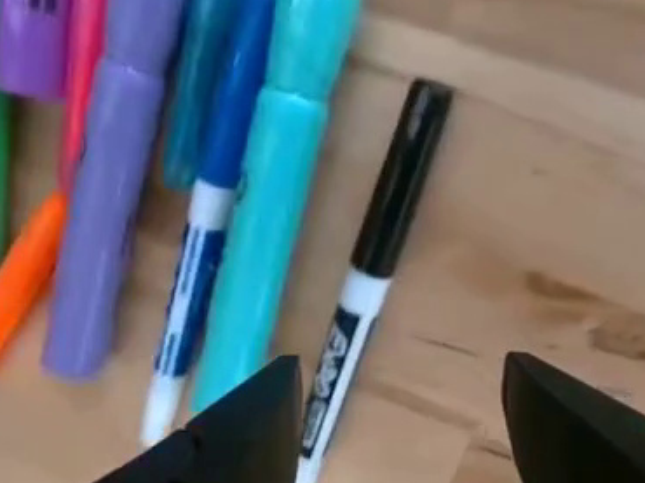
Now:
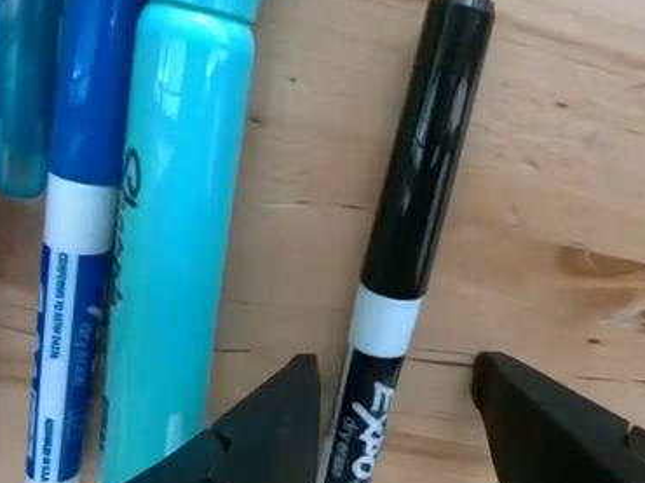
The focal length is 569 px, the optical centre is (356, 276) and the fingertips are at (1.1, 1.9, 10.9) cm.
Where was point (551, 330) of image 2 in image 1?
[520, 333]
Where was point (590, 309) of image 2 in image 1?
[550, 322]
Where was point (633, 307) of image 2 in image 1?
[583, 326]
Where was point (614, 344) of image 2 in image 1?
[567, 352]
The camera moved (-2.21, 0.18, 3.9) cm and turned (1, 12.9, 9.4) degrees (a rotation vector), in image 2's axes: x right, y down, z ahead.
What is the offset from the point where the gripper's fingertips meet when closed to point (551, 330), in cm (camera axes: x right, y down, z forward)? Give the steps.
In image 1: (520, 333)
Lens distortion: small
With the camera's turn undone = (520, 333) rotated by (-1, -12.9, -9.4) degrees = (396, 324)
Shift in x = 396 - 551 = -155 px
Pixels from centre = 396 - 356 = 40 px
Depth = (focal length * move right - pixels from centre * move ahead) / shift = (569 * (-2.21) - 40 * 3.9) / (-155) = (-1257.49 - 156) / (-155) = -1413.49 / (-155) = 9.1 cm
Right of the camera = (x - centre x) * depth / focal length = (551 - 356) * 9.1 / 569 = 3.1 cm
Down from the camera = (y - centre y) * depth / focal length = (330 - 276) * 9.1 / 569 = 0.9 cm
Offset = (right, down, depth) - fingertips = (3.1, 0.9, 9.1) - (1.1, 1.9, 10.9) = (2.0, -1.0, -1.8) cm
Would closing now pinch that exact spot? maybe
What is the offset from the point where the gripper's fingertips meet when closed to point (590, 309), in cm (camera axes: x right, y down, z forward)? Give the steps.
In image 1: (550, 322)
Lens distortion: small
With the camera's turn undone = (550, 322) rotated by (-1, -12.9, -9.4) degrees = (421, 309)
Shift in x = 421 - 590 = -169 px
Pixels from centre = 421 - 356 = 65 px
Depth = (focal length * move right - pixels from centre * move ahead) / shift = (569 * (-2.21) - 65 * 3.9) / (-169) = (-1257.49 - 253.5) / (-169) = -1510.99 / (-169) = 8.9 cm
Right of the camera = (x - centre x) * depth / focal length = (590 - 356) * 8.9 / 569 = 3.7 cm
Down from the camera = (y - centre y) * depth / focal length = (309 - 276) * 8.9 / 569 = 0.5 cm
Offset = (right, down, depth) - fingertips = (3.7, 0.5, 8.9) - (1.1, 1.9, 10.9) = (2.6, -1.4, -2.0) cm
Would closing now pinch that exact spot? no
